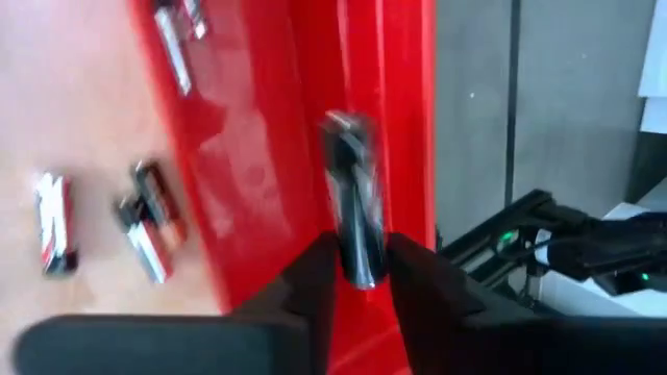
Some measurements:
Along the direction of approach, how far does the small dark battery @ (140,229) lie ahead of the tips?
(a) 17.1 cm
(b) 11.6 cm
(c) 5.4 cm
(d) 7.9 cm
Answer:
d
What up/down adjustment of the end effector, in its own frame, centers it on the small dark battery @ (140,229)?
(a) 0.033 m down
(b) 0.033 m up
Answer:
a
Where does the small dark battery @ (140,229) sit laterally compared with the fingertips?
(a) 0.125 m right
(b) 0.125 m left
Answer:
b
